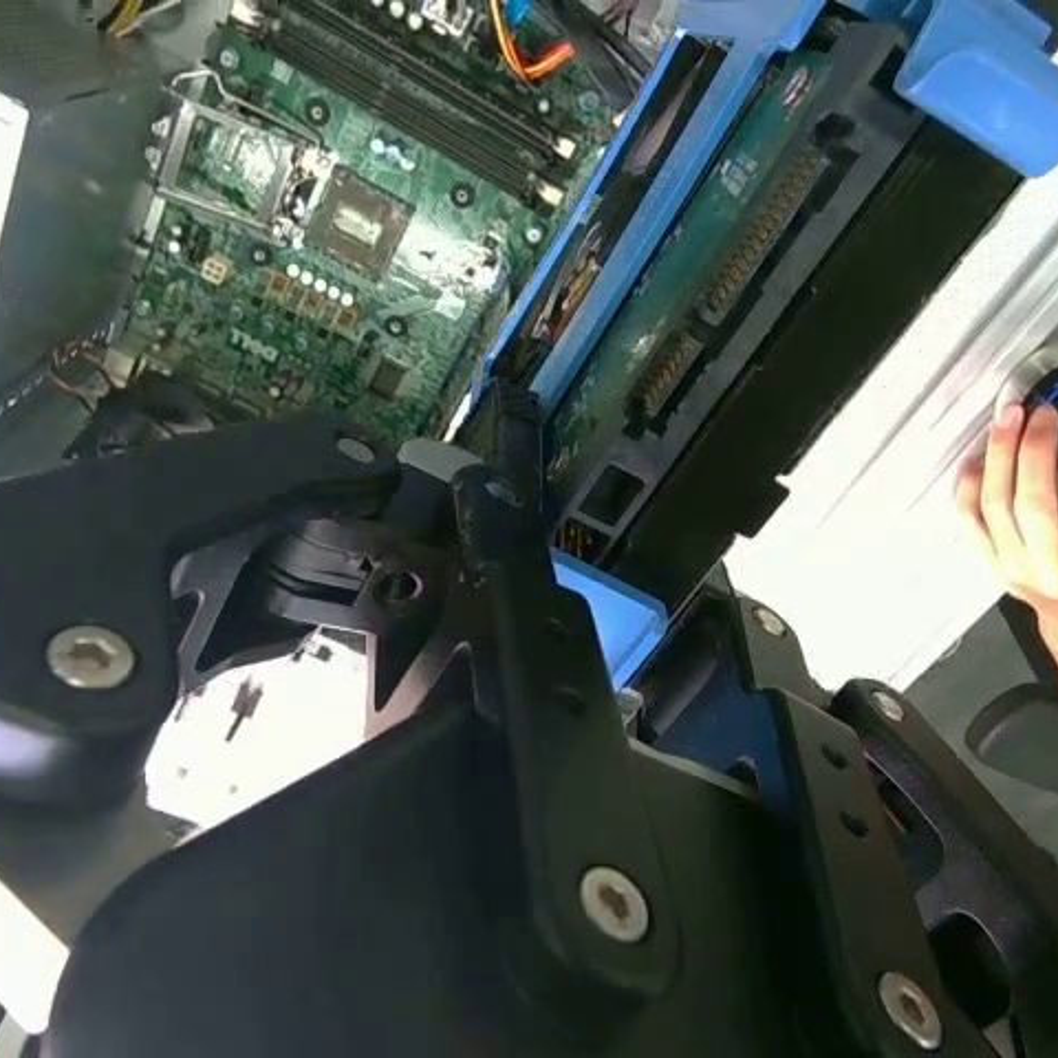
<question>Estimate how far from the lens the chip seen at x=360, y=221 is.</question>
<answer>42.0 centimeters</answer>
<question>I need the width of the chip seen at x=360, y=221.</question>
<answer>4.0 centimeters</answer>
